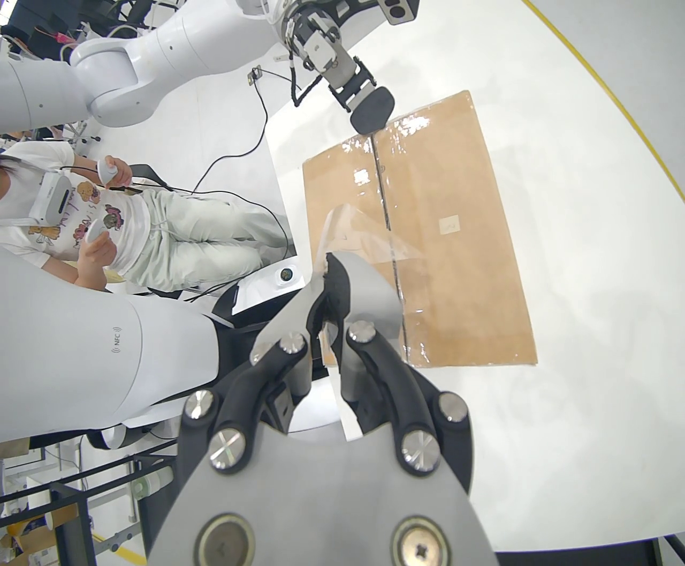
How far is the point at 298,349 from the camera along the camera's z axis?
0.269 feet

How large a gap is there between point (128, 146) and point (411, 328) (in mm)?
3401

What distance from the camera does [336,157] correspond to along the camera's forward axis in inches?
14.53

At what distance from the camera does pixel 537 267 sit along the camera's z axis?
0.359 m

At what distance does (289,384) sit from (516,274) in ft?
0.844

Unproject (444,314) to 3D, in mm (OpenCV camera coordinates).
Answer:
(118, 47, 270)

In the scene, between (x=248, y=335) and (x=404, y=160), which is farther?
(x=248, y=335)

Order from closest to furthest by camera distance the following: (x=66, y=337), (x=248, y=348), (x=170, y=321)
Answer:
(x=66, y=337) → (x=170, y=321) → (x=248, y=348)

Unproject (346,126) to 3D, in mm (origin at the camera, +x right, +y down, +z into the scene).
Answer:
(26, -316, 547)

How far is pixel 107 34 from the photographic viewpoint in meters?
2.187

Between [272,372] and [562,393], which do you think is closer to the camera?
[272,372]

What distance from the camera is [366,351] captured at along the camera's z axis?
0.077 m

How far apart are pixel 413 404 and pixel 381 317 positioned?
0.035 metres

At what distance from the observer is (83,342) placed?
0.320 meters

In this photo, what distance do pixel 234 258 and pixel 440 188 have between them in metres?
0.827

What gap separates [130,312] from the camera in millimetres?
405

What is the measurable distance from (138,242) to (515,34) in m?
1.150

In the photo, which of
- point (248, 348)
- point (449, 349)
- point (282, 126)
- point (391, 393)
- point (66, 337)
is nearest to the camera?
point (391, 393)

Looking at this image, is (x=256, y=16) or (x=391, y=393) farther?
(x=256, y=16)

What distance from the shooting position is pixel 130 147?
2474 millimetres

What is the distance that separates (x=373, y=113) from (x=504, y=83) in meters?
0.281

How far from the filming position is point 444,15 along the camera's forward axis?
47.6cm

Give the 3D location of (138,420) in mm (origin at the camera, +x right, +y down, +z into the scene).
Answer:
(-340, 260, 422)
